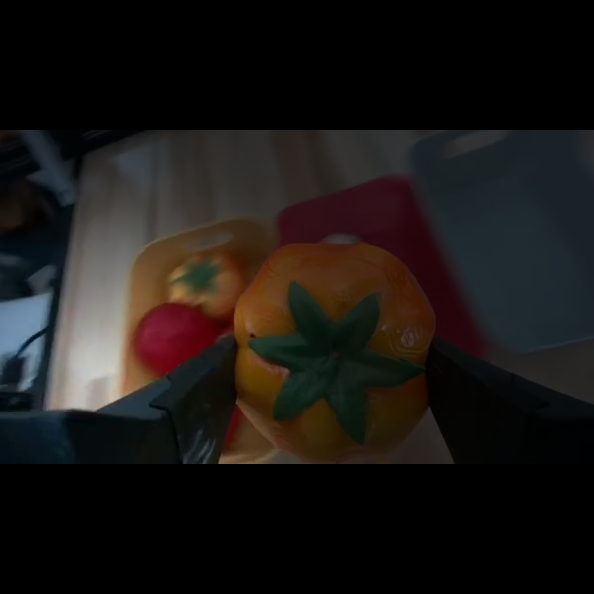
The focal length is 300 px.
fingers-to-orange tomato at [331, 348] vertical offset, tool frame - 1.4 cm up
